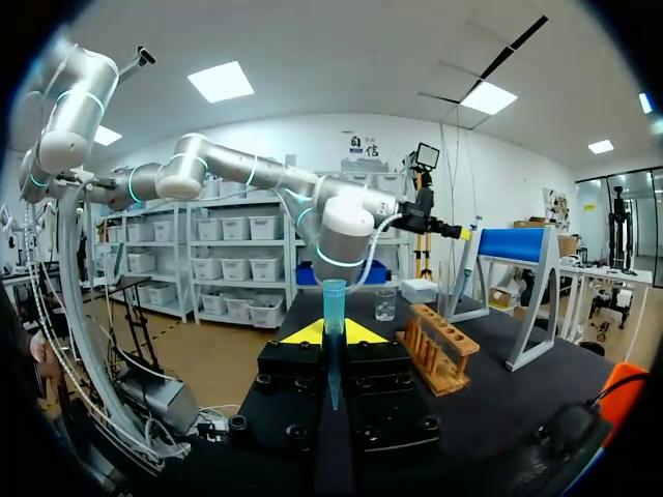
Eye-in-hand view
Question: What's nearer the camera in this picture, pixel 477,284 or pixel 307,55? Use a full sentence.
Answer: Of pixel 477,284 and pixel 307,55, the one in front from the camera's view is pixel 307,55.

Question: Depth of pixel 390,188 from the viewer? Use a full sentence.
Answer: From where the picture was taken, pixel 390,188 is about 6.8 feet away.

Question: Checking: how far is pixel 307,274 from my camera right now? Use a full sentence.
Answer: The range from the camera to pixel 307,274 is 6.6 feet.

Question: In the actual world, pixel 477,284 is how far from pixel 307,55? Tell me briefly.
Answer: Straight-line distance, pixel 477,284 to pixel 307,55: 10.8 feet.

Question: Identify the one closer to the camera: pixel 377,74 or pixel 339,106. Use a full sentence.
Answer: Of pixel 339,106 and pixel 377,74, the one nearer the lens is pixel 377,74.

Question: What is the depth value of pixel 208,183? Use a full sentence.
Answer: The picture puts pixel 208,183 at a depth of 6.6 feet.

